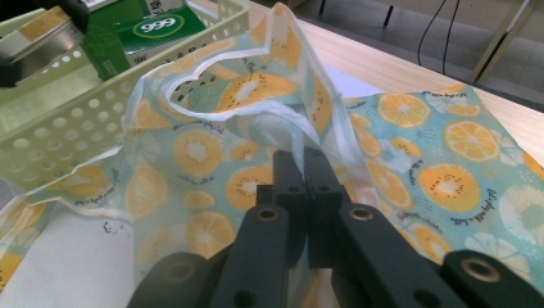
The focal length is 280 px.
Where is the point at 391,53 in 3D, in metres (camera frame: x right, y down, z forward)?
(0.635, -0.529, 1.464)

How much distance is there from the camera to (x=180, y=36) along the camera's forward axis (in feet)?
0.919

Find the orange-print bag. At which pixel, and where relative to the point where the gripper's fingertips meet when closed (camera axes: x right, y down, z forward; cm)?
(411, 173), offset (11.6, 1.2, 13.6)

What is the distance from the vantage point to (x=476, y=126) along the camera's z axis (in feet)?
0.881

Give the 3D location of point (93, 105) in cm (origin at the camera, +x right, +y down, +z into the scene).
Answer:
(-15.3, -4.1, 23.8)

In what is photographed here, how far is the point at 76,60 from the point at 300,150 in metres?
0.412

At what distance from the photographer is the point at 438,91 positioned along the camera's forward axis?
30.7 centimetres

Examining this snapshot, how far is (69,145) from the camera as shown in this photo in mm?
244

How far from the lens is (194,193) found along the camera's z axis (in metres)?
0.212

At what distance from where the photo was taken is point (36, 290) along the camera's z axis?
0.213m

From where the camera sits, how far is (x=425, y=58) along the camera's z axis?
1.406 metres

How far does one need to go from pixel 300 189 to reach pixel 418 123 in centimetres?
24.8

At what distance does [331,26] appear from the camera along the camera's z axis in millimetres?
1681

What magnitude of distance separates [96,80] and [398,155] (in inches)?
15.19

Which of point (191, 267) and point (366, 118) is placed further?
point (366, 118)

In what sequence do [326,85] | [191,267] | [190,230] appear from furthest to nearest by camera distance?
[190,230], [326,85], [191,267]

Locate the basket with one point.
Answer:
(57, 141)

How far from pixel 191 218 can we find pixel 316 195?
0.506 feet

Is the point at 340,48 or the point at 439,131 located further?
the point at 340,48
